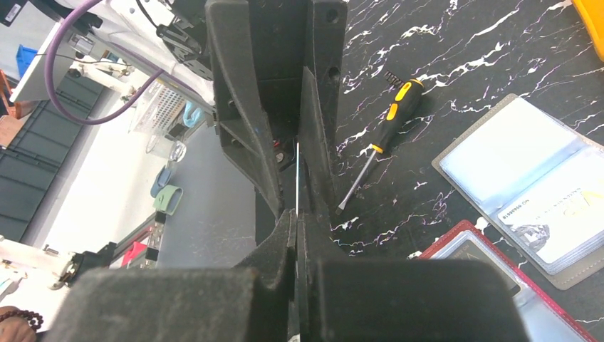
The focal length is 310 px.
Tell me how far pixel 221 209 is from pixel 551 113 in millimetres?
557

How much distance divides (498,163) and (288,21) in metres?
0.229

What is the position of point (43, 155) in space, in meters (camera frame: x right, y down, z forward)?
(-1.757, -0.125, 2.073)

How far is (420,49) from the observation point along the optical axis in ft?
1.462

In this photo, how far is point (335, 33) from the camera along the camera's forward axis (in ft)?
0.599

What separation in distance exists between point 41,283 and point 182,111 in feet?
2.241

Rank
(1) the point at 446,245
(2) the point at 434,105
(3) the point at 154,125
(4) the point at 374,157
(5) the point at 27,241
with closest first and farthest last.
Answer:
1. (1) the point at 446,245
2. (2) the point at 434,105
3. (4) the point at 374,157
4. (3) the point at 154,125
5. (5) the point at 27,241

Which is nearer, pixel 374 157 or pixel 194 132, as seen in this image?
pixel 374 157

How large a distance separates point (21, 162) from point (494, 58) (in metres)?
2.588

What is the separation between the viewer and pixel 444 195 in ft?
1.074

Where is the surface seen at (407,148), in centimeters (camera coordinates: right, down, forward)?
(13.1, -3.2, 38.8)

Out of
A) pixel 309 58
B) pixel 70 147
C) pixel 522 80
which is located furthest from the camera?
pixel 70 147

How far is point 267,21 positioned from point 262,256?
0.491ft

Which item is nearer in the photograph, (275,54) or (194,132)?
(275,54)

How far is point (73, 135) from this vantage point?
88.97 inches

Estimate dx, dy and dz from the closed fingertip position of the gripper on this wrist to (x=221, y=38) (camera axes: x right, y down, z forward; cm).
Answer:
(-3.5, -9.0, 1.5)

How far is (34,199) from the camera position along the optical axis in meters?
1.921

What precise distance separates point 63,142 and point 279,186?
2.649 meters

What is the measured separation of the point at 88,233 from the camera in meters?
1.914

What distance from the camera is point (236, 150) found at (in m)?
0.218

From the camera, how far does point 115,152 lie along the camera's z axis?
2286 millimetres

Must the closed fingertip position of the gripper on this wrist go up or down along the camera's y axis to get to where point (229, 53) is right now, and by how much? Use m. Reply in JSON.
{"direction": "up", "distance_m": 0.083}

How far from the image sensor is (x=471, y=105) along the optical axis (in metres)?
0.350

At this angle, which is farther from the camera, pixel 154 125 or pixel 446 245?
pixel 154 125

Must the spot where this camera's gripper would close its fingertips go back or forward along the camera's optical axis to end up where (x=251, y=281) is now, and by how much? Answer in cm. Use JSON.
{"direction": "back", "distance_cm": 11.1}

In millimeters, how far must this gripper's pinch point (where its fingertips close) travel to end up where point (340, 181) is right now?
302

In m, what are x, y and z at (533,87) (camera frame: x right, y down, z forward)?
(0.234, -0.087, 0.310)
